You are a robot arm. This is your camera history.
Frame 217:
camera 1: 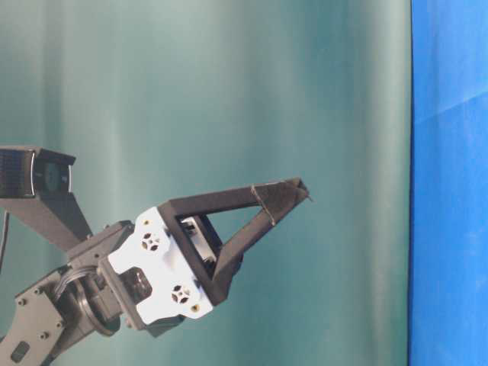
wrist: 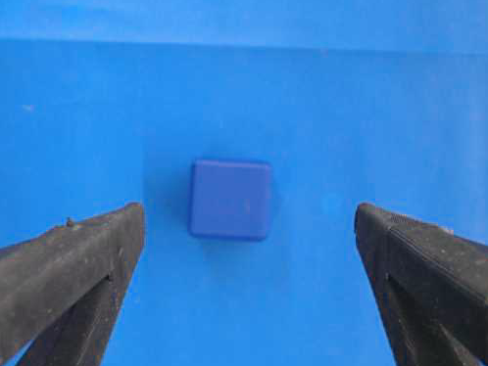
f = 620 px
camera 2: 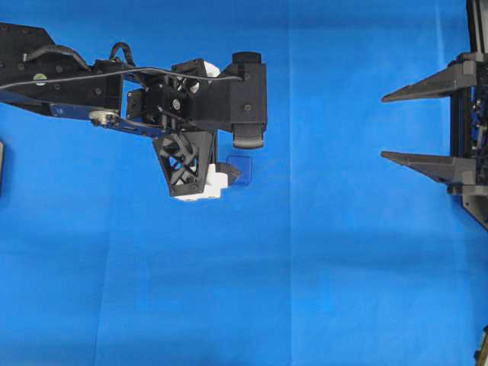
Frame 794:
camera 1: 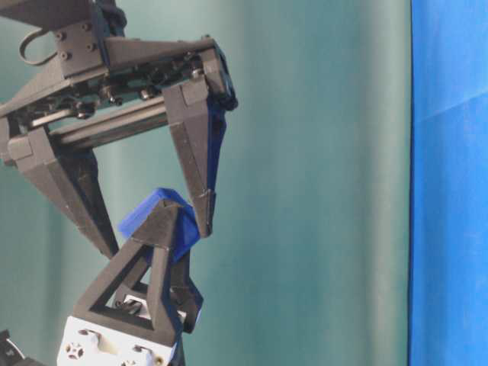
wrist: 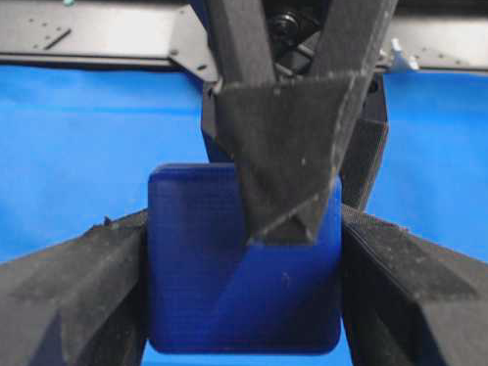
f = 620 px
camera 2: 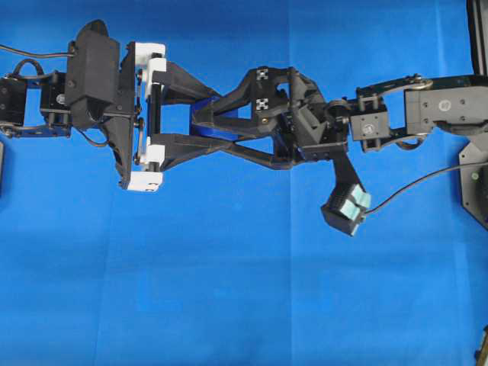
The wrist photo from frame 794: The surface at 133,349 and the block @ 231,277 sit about 3cm from each other.
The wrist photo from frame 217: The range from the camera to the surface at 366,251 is 16cm.
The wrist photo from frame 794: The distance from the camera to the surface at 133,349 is 14cm.
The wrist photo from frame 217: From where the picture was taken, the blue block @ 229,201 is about 31cm away.
